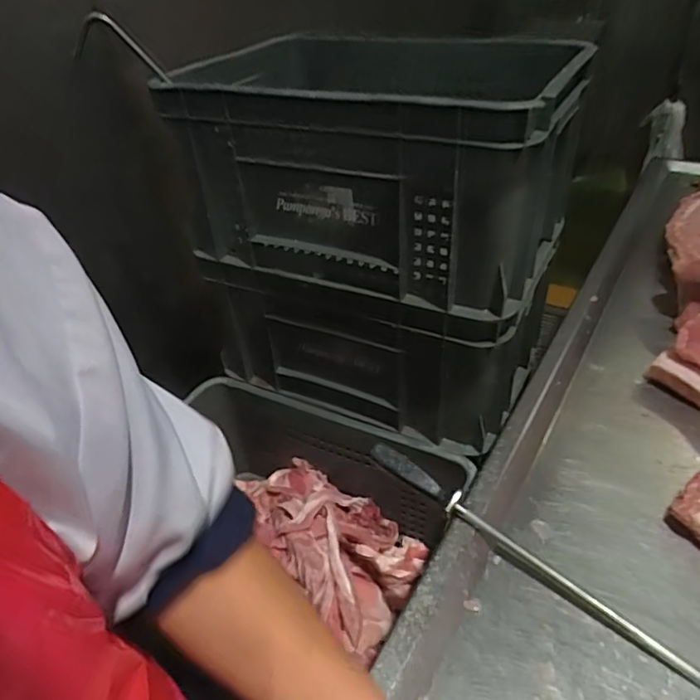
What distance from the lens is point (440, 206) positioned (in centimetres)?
64.4

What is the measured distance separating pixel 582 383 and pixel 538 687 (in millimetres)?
454

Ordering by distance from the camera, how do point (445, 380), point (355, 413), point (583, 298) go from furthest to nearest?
point (583, 298), point (355, 413), point (445, 380)

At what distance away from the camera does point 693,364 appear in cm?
77.8

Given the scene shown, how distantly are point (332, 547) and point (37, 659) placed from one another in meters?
0.670

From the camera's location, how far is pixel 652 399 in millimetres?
801

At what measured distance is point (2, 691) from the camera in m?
0.194

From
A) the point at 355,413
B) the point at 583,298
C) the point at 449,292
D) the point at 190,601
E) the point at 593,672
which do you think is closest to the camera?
the point at 190,601

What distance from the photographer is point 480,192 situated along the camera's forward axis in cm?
60.4

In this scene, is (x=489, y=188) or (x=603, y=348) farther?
(x=603, y=348)

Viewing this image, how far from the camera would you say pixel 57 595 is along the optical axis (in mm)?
231

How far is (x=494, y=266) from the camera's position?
708mm

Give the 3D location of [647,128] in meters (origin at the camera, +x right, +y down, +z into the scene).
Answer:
(1.263, -0.942, 2.313)

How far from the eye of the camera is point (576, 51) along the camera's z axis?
74.9 cm

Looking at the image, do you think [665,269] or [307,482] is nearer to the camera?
[307,482]

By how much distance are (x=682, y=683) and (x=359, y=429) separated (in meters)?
0.512

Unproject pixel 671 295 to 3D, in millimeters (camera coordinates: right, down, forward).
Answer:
(578, -98, 979)

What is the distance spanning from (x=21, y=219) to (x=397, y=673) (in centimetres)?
47.4

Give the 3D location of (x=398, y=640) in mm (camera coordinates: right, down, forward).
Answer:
(46, 274, 514)

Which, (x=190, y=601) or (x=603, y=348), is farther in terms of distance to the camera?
(x=603, y=348)

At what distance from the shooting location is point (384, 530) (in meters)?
0.966

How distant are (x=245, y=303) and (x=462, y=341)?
0.349 meters

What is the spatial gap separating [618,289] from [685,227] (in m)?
0.257
